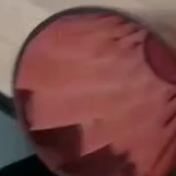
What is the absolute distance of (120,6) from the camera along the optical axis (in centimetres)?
31.6

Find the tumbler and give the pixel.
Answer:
[103,99]

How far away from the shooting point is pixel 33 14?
359 mm

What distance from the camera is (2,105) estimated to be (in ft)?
1.346

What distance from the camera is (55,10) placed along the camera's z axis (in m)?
0.347

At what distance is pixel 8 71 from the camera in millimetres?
393
